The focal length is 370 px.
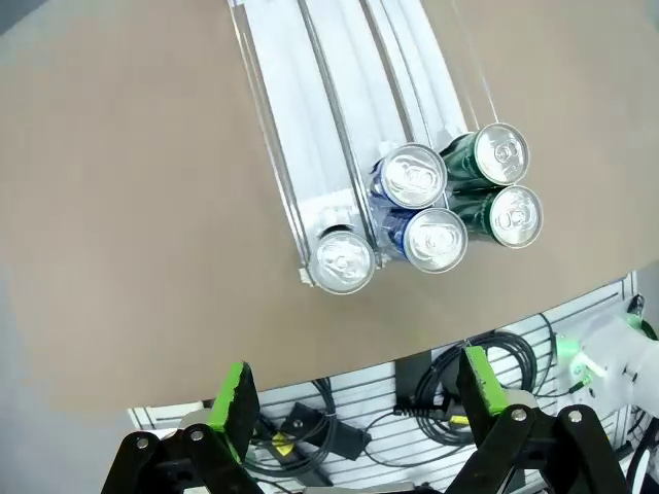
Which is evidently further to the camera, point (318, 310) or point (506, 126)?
point (318, 310)

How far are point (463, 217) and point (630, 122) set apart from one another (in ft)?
1.17

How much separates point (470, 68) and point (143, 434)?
473mm

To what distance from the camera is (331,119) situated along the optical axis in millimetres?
402

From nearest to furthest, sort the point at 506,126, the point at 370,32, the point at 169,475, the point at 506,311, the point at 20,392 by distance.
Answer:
the point at 169,475 → the point at 506,126 → the point at 370,32 → the point at 506,311 → the point at 20,392

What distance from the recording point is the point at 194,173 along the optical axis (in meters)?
0.41

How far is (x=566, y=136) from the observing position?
1.331 feet

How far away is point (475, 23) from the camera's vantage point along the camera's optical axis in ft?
1.28

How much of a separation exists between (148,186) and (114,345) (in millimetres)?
221

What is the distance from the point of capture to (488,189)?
0.30 metres

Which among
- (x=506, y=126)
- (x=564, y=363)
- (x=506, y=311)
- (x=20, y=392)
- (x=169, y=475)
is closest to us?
(x=169, y=475)

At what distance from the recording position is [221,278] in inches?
16.92

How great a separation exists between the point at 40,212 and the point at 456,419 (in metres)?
0.72

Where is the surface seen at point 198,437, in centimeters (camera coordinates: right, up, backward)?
(-3.7, -5.3, -9.3)

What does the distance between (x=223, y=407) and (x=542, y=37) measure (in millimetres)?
548

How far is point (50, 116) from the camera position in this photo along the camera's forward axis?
40.6cm

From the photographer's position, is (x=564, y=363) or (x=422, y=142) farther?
(x=564, y=363)

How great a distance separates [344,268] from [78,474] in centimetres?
133.1

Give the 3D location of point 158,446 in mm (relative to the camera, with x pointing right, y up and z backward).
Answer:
(-50, -57, -91)

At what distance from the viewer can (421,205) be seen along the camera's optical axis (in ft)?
0.91

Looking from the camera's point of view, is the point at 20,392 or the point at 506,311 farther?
the point at 20,392

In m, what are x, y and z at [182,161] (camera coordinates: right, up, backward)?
(-0.174, 0.108, -0.414)

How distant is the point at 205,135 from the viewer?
1.345ft
